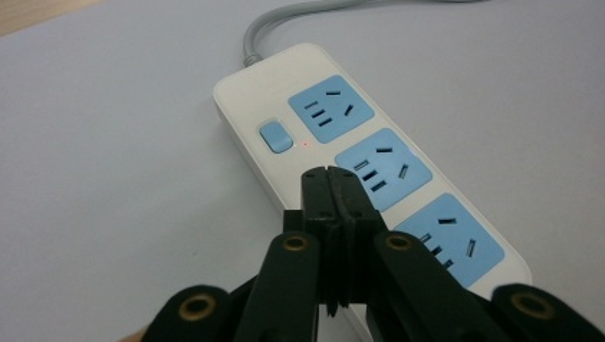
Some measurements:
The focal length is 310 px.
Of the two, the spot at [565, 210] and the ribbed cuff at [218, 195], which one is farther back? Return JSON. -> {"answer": null}
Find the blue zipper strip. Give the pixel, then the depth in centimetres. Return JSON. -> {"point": null, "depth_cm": null}
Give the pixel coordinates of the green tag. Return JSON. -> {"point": null}
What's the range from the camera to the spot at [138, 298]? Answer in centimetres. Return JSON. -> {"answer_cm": 14.6}
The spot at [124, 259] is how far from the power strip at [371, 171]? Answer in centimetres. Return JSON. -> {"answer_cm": 13.0}
